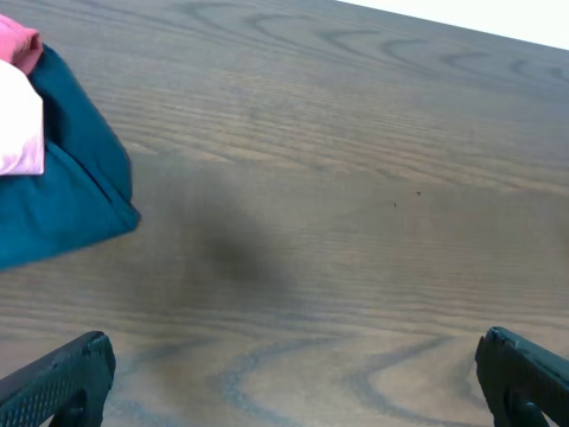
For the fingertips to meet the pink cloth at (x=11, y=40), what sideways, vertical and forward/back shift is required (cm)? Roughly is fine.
23 left, 6 up, 26 forward

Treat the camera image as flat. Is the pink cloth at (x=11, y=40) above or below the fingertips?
above

